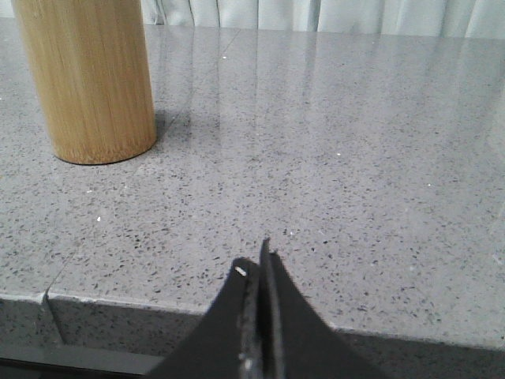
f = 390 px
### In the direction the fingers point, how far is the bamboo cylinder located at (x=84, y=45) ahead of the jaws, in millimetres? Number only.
161

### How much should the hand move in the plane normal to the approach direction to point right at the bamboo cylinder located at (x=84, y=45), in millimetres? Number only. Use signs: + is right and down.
[-108, -64]

